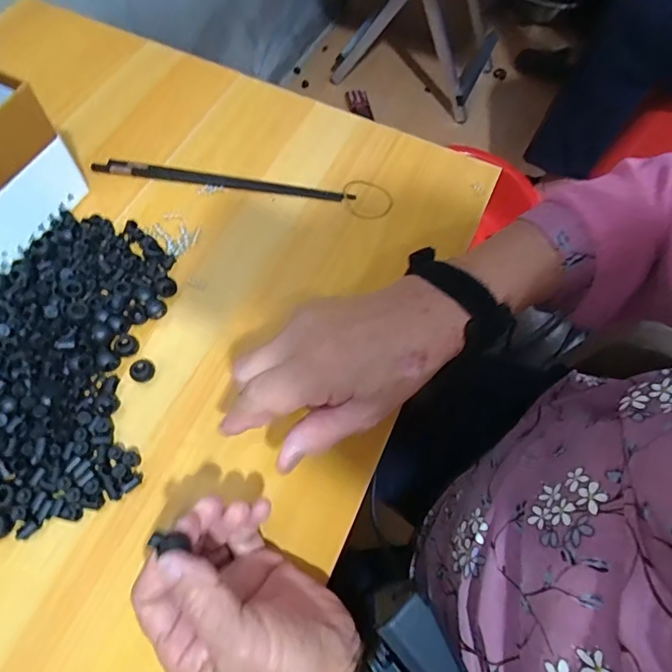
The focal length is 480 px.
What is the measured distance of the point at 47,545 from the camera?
318 mm

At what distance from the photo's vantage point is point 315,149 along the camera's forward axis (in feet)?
1.649

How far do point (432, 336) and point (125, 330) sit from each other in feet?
0.807

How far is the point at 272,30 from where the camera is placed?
3.838 ft

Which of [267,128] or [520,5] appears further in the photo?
[520,5]

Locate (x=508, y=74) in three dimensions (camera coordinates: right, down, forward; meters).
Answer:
(0.495, -0.753, 1.385)

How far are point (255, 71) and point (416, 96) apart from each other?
17.69 inches

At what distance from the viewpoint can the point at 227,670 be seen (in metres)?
0.231

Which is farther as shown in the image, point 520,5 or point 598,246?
point 520,5

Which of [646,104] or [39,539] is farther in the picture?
[646,104]

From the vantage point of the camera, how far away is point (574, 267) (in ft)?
1.008

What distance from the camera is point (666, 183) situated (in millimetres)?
308

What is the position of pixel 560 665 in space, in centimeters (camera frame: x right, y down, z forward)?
(11.8, 17.3, 25.3)

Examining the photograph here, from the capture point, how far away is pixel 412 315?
278 mm

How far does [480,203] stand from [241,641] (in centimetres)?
41.0

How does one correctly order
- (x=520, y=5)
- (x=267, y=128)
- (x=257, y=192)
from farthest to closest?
1. (x=520, y=5)
2. (x=267, y=128)
3. (x=257, y=192)

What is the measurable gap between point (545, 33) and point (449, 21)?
428 mm

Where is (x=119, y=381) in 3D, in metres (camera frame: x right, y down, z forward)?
(-0.166, 0.035, 0.369)

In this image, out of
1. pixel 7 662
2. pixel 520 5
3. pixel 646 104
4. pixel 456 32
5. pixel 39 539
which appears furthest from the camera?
pixel 520 5

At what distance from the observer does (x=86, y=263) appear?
0.403m

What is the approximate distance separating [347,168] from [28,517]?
0.398 meters

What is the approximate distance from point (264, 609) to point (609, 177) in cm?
34.0

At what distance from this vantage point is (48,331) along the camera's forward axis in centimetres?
36.4
